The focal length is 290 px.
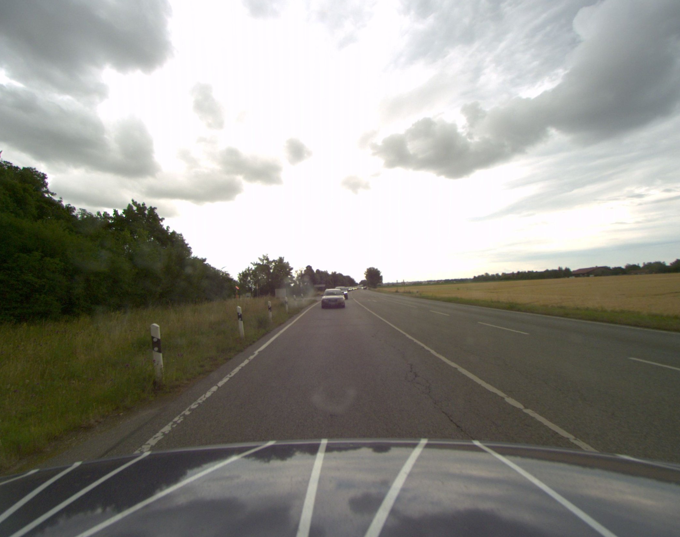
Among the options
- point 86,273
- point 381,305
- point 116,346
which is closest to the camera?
point 116,346

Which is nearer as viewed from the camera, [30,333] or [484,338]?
[484,338]

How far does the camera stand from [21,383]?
5.09 metres

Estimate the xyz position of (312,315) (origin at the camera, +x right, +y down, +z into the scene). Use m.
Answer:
(-1.63, 2.82, 17.15)

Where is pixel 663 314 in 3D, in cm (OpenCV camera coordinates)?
(1409, 205, 1353)

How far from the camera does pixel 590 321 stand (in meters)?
12.0

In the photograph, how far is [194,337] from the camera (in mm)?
9891

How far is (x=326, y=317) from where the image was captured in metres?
16.4

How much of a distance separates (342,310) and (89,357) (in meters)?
15.1

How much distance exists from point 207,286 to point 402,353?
85.5ft

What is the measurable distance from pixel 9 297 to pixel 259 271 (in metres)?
64.7

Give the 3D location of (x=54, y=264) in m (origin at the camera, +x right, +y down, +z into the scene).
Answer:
(-12.30, -0.17, 12.13)

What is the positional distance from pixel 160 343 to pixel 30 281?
770 centimetres

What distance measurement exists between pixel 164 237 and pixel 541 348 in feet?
117

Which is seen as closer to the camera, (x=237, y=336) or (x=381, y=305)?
(x=237, y=336)

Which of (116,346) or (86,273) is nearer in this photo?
(116,346)

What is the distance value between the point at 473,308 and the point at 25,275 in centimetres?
2294

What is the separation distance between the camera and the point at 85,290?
15022mm

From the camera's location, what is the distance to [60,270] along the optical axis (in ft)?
43.8

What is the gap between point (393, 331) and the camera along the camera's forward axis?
34.6ft

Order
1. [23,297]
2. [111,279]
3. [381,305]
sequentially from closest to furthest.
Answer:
[23,297], [111,279], [381,305]

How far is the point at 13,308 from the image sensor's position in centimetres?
1127

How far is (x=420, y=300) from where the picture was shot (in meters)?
30.6
